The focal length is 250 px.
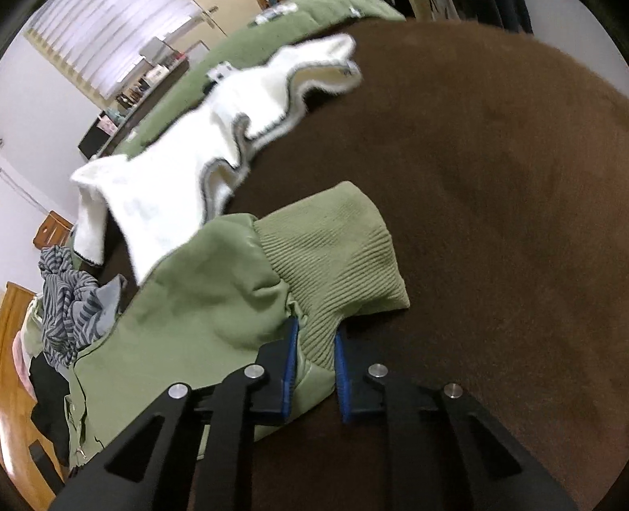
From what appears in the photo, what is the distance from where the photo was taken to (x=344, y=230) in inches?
4.58

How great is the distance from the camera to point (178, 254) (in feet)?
0.49

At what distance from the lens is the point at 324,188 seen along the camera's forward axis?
18.2cm

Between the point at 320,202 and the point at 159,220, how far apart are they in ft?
0.79

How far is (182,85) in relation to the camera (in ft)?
1.39

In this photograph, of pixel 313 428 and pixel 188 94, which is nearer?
pixel 313 428

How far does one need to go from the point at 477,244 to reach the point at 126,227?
420mm

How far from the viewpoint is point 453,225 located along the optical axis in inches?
4.69

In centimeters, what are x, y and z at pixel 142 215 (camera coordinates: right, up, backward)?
(-24.3, 5.8, -28.9)

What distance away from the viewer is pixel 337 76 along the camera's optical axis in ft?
0.78

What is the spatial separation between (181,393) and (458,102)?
0.25 m

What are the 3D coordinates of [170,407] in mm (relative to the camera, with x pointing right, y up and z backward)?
(-44, -46, -56)

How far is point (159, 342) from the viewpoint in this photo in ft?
0.57

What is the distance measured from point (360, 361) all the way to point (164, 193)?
32.3cm

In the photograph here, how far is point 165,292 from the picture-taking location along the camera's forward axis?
169 mm

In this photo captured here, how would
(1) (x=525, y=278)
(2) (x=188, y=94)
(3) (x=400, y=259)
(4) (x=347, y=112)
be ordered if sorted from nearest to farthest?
(1) (x=525, y=278) → (3) (x=400, y=259) → (4) (x=347, y=112) → (2) (x=188, y=94)

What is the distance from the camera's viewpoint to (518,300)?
0.09 metres

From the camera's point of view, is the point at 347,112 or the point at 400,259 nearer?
the point at 400,259

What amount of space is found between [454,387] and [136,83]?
6.955 ft

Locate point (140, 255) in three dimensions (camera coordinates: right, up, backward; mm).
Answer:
(-216, 1, -256)

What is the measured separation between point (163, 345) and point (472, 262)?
225 mm

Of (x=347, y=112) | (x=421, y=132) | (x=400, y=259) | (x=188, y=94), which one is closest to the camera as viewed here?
(x=400, y=259)

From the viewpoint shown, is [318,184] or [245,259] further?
[318,184]
